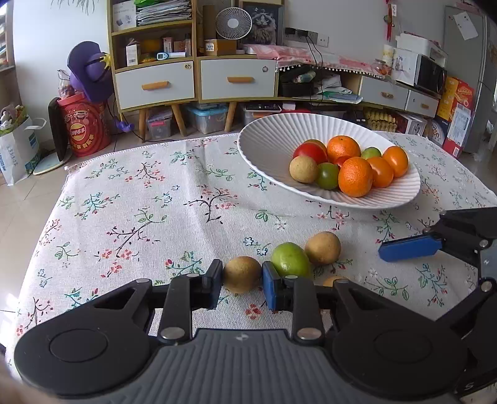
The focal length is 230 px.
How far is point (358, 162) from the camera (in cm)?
18.0
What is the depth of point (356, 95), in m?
1.069
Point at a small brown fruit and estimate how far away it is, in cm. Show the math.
Pixel: (242, 274)
Edge pixels: (242, 294), (243, 256)
Apparent size = √((243 - 242)² + (294 - 256)²) = 38 px
Actual size ≈ 2.5 cm
Depth = focal length × actual size / apparent size = 230 × 2.5 / 38 = 15.1 cm
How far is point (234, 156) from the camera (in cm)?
29.1
